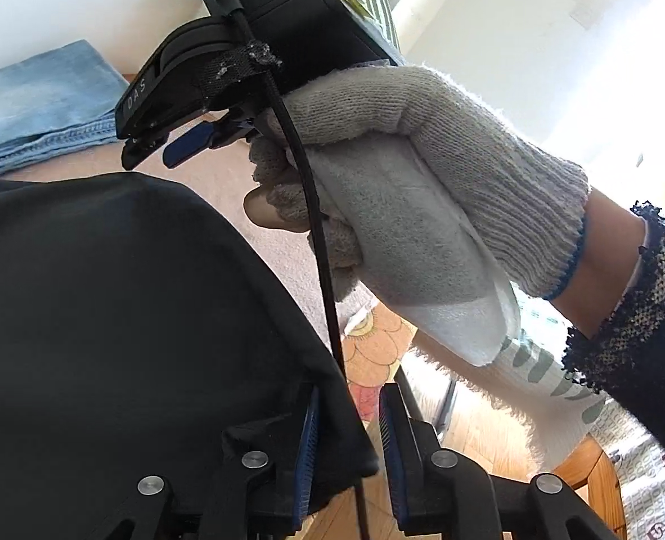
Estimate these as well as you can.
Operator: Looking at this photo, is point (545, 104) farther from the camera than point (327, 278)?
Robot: Yes.
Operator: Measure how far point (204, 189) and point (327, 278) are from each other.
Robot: About 242 mm.
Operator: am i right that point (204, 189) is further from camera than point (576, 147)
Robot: No.
